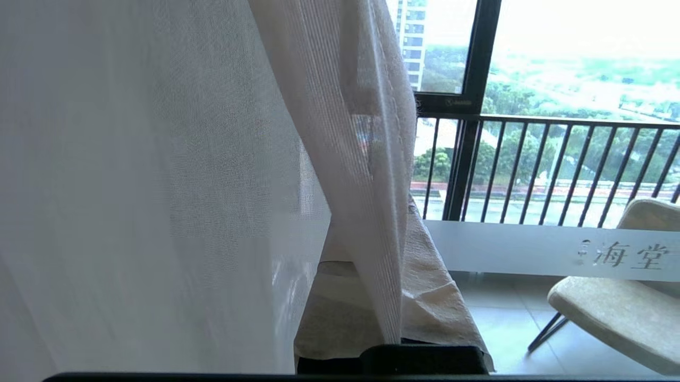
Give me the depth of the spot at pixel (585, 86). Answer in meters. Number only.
1.756
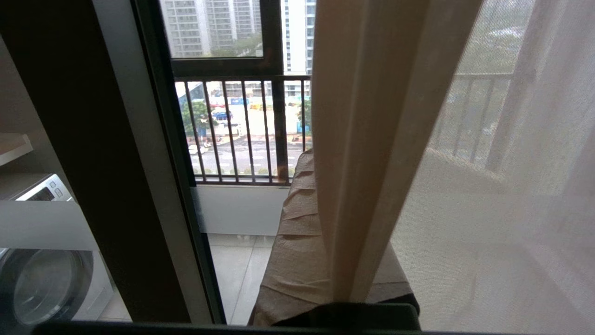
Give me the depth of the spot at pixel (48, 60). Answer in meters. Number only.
0.248
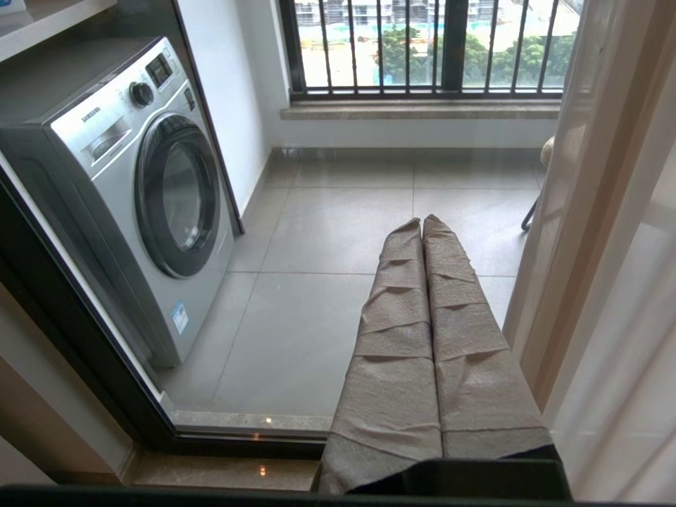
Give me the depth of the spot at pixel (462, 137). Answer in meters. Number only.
1.963
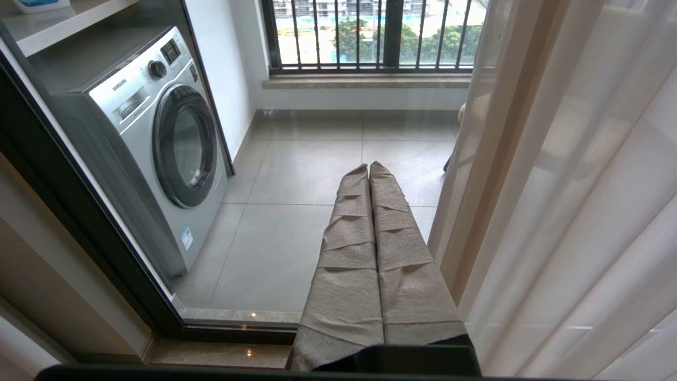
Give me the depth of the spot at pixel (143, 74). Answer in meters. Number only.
1.033
